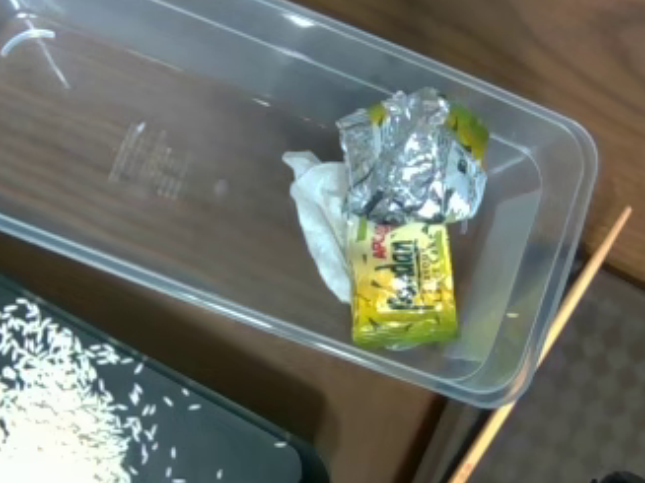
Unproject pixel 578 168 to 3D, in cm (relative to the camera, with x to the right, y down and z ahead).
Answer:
(11.1, -3.1, 28.9)

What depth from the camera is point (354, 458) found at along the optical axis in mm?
350

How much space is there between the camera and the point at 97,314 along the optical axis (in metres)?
0.341

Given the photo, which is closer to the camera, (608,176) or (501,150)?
(501,150)

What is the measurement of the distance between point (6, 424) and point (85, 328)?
6.5cm

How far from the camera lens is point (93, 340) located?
335 millimetres

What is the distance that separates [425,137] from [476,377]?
0.109 m

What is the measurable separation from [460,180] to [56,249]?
0.171 meters

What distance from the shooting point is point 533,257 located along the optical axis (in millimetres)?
301

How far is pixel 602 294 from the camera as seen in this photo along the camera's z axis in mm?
375

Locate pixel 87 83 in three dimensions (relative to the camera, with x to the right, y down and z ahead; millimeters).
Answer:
(-131, -88, 357)

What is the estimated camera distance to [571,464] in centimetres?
36.2

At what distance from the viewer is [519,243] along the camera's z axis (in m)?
0.321

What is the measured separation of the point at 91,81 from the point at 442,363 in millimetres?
246

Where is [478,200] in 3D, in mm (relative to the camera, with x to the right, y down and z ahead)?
(66, -17, 279)

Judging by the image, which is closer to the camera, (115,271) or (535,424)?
(115,271)

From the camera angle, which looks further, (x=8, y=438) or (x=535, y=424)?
(x=535, y=424)

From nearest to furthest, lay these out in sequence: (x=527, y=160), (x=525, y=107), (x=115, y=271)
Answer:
(x=115, y=271)
(x=525, y=107)
(x=527, y=160)

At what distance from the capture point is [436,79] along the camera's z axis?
0.948 ft

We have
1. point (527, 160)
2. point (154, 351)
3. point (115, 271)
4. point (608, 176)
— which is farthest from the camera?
point (608, 176)

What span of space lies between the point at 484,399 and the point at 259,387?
0.431 ft

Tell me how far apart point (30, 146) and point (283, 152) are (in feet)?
0.457

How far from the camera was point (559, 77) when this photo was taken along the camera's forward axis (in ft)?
1.321
